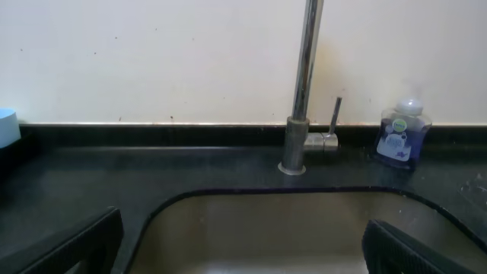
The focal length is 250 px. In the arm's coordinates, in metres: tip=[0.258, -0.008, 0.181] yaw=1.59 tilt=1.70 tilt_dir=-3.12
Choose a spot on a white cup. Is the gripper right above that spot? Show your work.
White cup: at (9, 122)
Spot straight below the gripper: below the image
Error right in the image ≈ -0.369 m
Error up in the image ≈ 0.241 m
Image right, in the arm's axes = (cos(yaw), sin(yaw)) = (cos(1.59), sin(1.59)) = (-0.019, 1.000)
Image up, in the arm's axes = (-sin(yaw), cos(yaw)) = (-1.000, -0.019)
Move = error right · image right + error up · image up = -0.369 · (-0.019, 1.000) + 0.241 · (-1.000, -0.019) = (-0.234, -0.374) m
Goal = tip + move = (0.258, -0.008) + (-0.234, -0.374) = (0.024, -0.382) m
Length of the move = √((-0.234)² + (-0.374)²) = 0.441 m
Lined up (within 0.02 m)? 0.441 ≥ 0.02, so no
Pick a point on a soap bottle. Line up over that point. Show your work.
Soap bottle: at (405, 122)
Spot straight below the gripper: below the image
Error right in the image ≈ 0.229 m
Error up in the image ≈ 0.294 m
Image right, in the arm's axes = (cos(yaw), sin(yaw)) = (cos(1.59), sin(1.59)) = (-0.019, 1.000)
Image up, in the arm's axes = (-sin(yaw), cos(yaw)) = (-1.000, -0.019)
Move = error right · image right + error up · image up = 0.229 · (-0.019, 1.000) + 0.294 · (-1.000, -0.019) = (-0.298, 0.223) m
Goal = tip + move = (0.258, -0.008) + (-0.298, 0.223) = (-0.040, 0.215) m
Length of the move = √((-0.298)² + 0.223²) = 0.372 m
Lined up before moving (within 0.02 m)? 0.372 ≥ 0.02, so no
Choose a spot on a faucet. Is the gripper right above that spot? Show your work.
Faucet: at (301, 141)
Spot straight below the gripper: below the image
Error right in the image ≈ 0.065 m
Error up in the image ≈ 0.250 m
Image right, in the arm's axes = (cos(yaw), sin(yaw)) = (cos(1.59), sin(1.59)) = (-0.019, 1.000)
Image up, in the arm's axes = (-sin(yaw), cos(yaw)) = (-1.000, -0.019)
Move = error right · image right + error up · image up = 0.065 · (-0.019, 1.000) + 0.250 · (-1.000, -0.019) = (-0.251, 0.060) m
Goal = tip + move = (0.258, -0.008) + (-0.251, 0.060) = (0.007, 0.052) m
Length of the move = √((-0.251)² + 0.060²) = 0.258 m
Lined up (within 0.02 m)? 0.258 ≥ 0.02, so no
